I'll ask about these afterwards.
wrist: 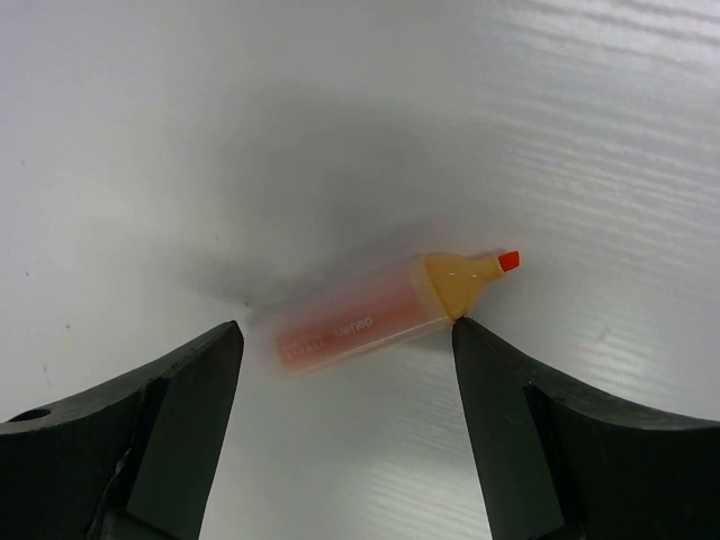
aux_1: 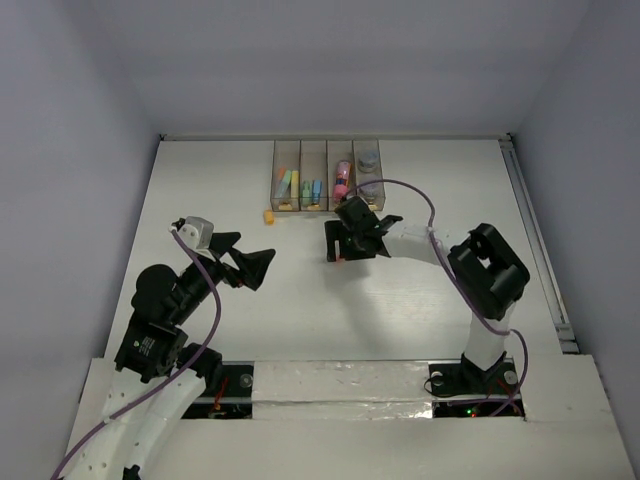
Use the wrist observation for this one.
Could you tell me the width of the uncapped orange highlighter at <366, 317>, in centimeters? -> about 2.4 cm
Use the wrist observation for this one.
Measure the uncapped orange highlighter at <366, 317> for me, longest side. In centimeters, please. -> about 9.4 cm
